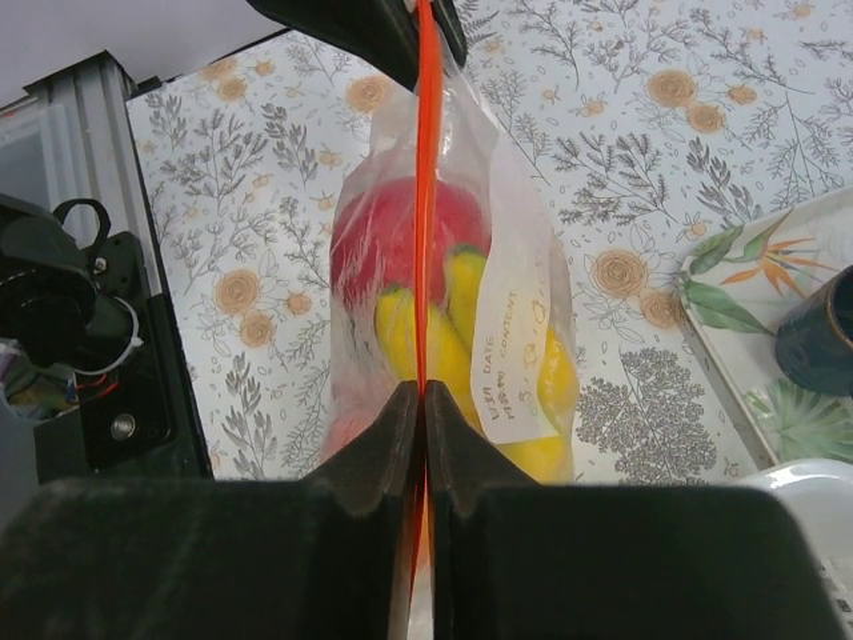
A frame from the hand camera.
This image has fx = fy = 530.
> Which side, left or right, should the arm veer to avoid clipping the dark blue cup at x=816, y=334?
left
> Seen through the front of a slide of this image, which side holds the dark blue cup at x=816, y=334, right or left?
right
